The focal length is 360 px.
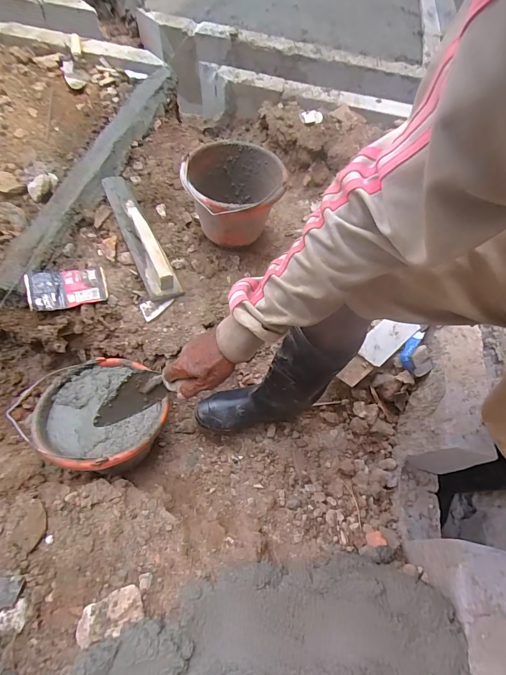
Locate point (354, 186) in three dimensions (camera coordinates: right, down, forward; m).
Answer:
(0.096, -0.143, 0.340)

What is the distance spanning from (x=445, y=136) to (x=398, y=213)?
101 millimetres

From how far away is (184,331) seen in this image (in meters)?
0.820

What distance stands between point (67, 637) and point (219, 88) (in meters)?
1.654

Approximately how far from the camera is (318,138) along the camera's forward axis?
1.232m

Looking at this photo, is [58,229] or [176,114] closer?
[58,229]

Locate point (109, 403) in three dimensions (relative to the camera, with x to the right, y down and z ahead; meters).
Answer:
(-0.222, 0.102, 0.552)

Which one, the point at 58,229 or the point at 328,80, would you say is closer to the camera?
the point at 58,229

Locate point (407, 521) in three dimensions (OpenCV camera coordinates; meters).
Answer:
(0.338, 0.402, 0.781)

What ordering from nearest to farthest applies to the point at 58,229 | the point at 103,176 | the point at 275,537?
the point at 275,537 < the point at 58,229 < the point at 103,176

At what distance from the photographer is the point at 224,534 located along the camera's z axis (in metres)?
0.656

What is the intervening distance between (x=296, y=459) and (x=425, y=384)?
0.342 meters

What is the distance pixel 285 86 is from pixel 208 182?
2.355ft

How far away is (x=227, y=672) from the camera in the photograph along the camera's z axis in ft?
1.658

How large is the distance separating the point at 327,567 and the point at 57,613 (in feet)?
1.409

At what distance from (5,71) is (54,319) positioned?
3.525 ft

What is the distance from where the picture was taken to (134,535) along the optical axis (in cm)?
61.6

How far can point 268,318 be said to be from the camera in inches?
16.49

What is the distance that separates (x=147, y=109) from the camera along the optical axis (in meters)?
1.154

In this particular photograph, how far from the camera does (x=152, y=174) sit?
103.9cm

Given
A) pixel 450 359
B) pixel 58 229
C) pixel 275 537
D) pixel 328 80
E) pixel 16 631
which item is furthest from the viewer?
pixel 328 80

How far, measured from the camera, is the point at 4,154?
103.2 centimetres

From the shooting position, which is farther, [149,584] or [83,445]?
[83,445]
